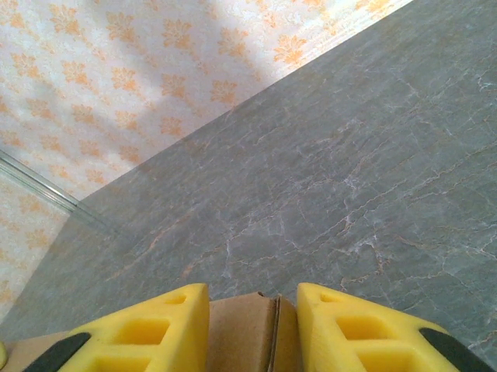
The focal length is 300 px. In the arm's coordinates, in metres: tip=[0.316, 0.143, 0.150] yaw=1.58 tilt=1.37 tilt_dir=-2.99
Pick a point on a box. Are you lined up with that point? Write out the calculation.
Box: pixel (237, 320)
Spot straight below the gripper: (261, 303)
Gap right in the image ≈ -0.010 m
Gap up in the image ≈ -0.003 m
Image right, in the arm's axes = (cos(yaw), sin(yaw)) = (cos(1.58), sin(1.58)) = (-0.009, 1.000)
Image up, in the arm's axes = (-sin(yaw), cos(yaw)) = (-1.000, -0.009)
Move = gap right × image right + gap up × image up = -0.010 × (-0.009, 1.000) + (-0.003) × (-1.000, -0.009) = (0.003, -0.010) m
Goal = tip + move = (0.316, 0.143) + (0.003, -0.010) = (0.319, 0.133) m
Length of the move = √(0.003² + (-0.010)²) = 0.010 m
Lined up (within 0.02 m)? 0.010 < 0.02, so yes
